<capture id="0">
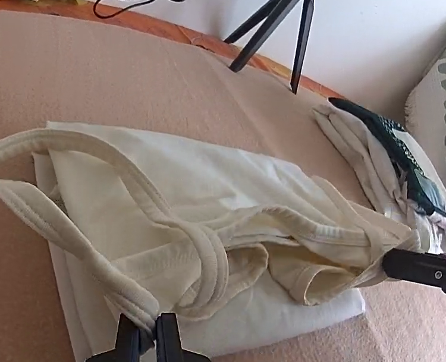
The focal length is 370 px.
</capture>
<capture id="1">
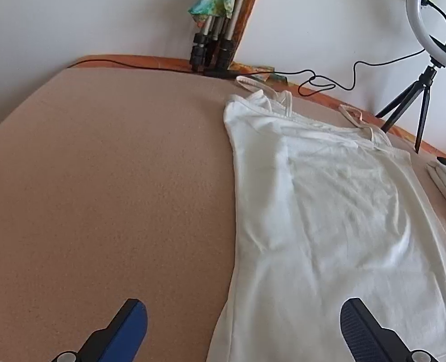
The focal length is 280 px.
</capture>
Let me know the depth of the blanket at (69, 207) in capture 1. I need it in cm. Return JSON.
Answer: {"estimate_cm": 22.5}
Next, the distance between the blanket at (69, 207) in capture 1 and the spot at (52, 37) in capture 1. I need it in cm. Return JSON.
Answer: {"estimate_cm": 54.9}
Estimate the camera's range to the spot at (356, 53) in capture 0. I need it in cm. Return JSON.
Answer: {"estimate_cm": 71.9}
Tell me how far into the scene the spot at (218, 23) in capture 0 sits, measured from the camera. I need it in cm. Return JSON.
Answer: {"estimate_cm": 55.8}
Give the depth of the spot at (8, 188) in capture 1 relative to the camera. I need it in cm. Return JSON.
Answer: {"estimate_cm": 22.3}
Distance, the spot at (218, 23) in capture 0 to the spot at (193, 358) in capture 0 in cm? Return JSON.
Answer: {"estimate_cm": 55.9}
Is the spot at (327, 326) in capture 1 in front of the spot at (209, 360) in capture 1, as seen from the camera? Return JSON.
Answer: {"estimate": false}
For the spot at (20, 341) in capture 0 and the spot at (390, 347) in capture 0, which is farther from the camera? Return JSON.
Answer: {"estimate": "spot at (390, 347) in capture 0"}
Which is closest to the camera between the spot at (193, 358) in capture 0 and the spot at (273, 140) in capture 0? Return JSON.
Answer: {"estimate": "spot at (193, 358) in capture 0"}
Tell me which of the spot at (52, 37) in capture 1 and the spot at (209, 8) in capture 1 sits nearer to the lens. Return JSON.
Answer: {"estimate": "spot at (209, 8) in capture 1"}
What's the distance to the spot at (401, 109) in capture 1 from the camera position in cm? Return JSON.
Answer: {"estimate_cm": 48.6}
